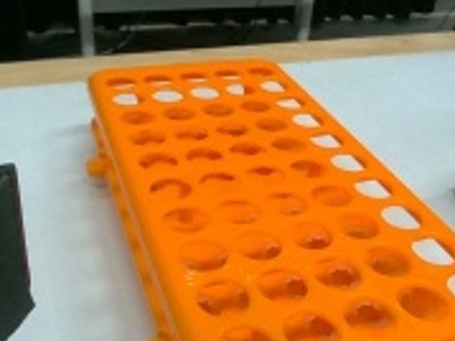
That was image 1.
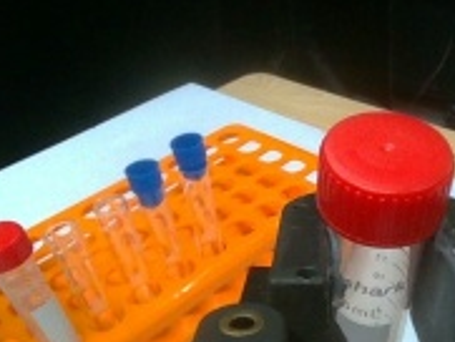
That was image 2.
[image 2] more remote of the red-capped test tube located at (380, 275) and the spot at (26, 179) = The spot at (26, 179)
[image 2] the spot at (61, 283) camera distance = 314 millimetres
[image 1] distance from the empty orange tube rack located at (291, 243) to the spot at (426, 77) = 338 millimetres
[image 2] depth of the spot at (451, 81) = 1544 millimetres
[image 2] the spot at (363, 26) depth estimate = 1542 millimetres
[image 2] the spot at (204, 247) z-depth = 308 millimetres
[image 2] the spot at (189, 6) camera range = 1475 millimetres
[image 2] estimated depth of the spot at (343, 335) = 91 millimetres
